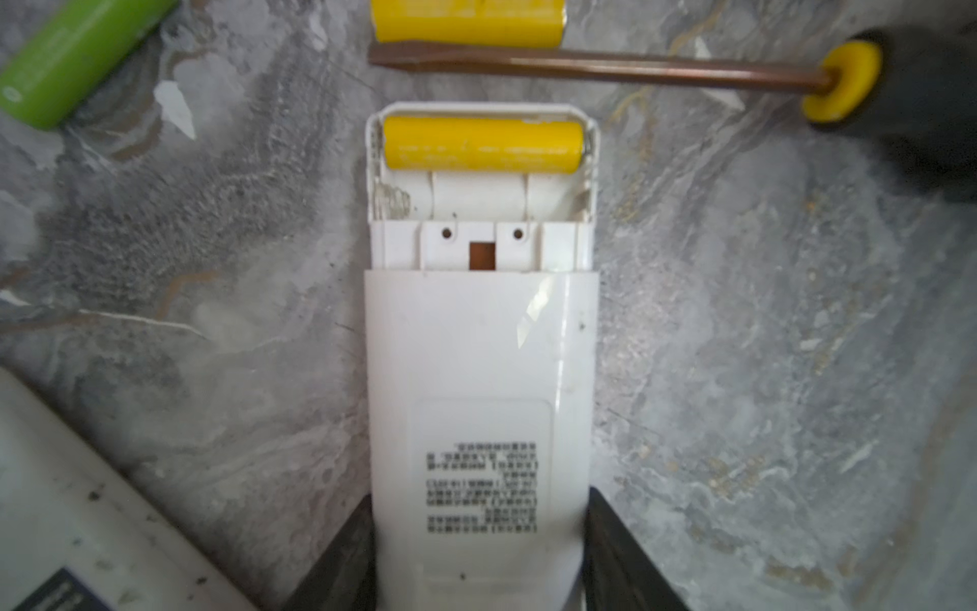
Straight-line range from the fingertips to the green battery @ (86, 39): 13.5cm.
The yellow battery @ (463, 22) sits 11.2cm from the gripper's fingertips.
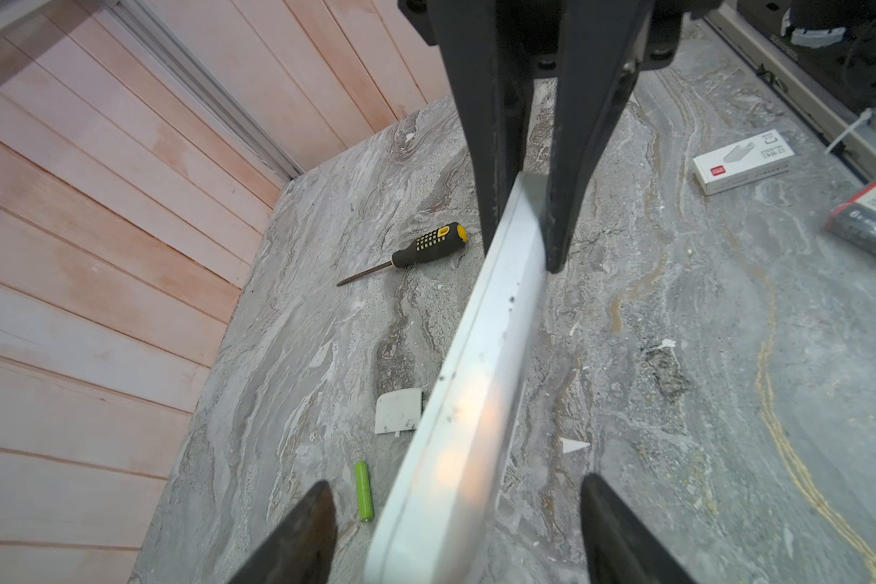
Straight-line range from the fingertips to the box @ (757, 158): 32.7cm.
The green battery @ (360, 466) sits 24.7cm from the gripper's fingertips.
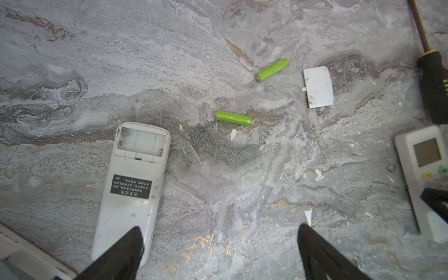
Straight-line range from the fingertips to the green battery @ (276, 68): 18.1cm.
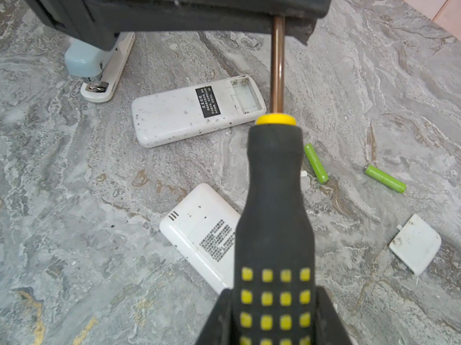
Straight-line range from the fingertips to the white remote control @ (173, 115): 21.8cm.
